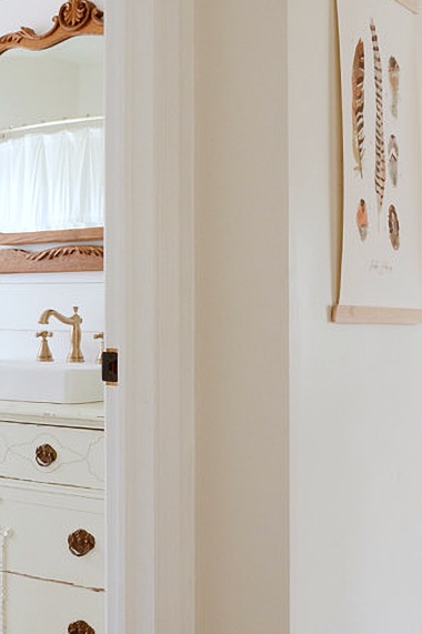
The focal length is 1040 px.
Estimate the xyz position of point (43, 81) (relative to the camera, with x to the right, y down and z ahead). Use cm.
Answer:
(-51, -72, 320)

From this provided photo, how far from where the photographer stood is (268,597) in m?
2.01

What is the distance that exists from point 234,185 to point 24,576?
1.11m

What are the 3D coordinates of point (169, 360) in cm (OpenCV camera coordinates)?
(-8, 9, 204)

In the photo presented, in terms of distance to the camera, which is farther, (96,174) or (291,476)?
(96,174)

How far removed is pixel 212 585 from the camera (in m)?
2.07

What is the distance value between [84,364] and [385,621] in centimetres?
113

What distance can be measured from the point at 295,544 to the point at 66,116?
65.3 inches

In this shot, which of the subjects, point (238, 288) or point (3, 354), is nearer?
point (238, 288)

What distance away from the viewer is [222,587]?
206 cm

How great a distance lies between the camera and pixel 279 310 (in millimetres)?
2011

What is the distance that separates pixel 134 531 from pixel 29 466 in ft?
1.90

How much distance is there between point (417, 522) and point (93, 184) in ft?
4.41

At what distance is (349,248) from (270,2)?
0.52 metres

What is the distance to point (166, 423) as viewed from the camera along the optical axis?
202 centimetres

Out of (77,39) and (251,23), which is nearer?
(251,23)

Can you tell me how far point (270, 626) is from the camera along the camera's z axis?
2002 mm

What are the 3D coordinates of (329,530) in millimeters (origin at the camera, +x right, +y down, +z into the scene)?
(245, 441, 2146)

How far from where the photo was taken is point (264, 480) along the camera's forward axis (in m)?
2.02

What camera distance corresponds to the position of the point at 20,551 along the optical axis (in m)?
2.51

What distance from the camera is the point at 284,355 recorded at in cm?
200
